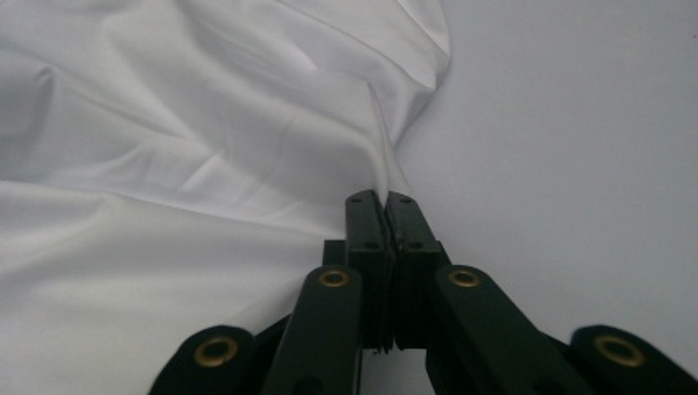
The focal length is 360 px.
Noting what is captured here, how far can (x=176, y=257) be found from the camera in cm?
11.5

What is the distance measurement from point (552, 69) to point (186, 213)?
0.186 metres

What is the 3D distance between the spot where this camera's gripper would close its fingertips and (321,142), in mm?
42

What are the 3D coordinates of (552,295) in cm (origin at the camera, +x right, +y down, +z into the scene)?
(7.5, 3.6, 13.0)

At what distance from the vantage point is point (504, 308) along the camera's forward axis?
6.2 centimetres

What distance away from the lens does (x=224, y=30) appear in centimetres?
17.4

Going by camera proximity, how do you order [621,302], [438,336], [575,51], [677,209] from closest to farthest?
[438,336] < [621,302] < [677,209] < [575,51]

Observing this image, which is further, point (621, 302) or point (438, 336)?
point (621, 302)

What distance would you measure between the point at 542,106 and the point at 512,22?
6.0 cm

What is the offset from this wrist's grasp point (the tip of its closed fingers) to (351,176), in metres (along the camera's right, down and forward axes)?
(-0.008, -0.014, 0.022)

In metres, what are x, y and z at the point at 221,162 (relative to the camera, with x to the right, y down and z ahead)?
(-0.050, -0.014, 0.140)

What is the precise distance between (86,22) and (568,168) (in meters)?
0.231

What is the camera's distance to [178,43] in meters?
0.164

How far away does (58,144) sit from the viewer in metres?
0.138

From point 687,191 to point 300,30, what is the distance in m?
0.193

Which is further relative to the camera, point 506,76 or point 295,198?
point 506,76

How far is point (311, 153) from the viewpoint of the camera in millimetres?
138

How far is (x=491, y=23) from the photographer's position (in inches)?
7.68

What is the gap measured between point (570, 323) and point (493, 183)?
0.191 ft

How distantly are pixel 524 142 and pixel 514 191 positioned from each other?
0.091 feet

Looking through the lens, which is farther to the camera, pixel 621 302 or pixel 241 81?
pixel 241 81

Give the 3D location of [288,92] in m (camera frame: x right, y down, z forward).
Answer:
(-0.027, -0.047, 0.162)

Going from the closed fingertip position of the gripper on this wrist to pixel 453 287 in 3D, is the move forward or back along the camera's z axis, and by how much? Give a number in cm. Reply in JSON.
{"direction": "back", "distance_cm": 4.4}

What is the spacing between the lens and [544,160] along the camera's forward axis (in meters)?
0.158

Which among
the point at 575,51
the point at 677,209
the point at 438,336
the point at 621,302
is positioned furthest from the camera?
the point at 575,51

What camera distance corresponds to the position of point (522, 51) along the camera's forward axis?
0.187 m

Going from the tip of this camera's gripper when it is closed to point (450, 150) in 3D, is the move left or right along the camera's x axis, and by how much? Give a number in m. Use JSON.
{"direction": "right", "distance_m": 0.035}
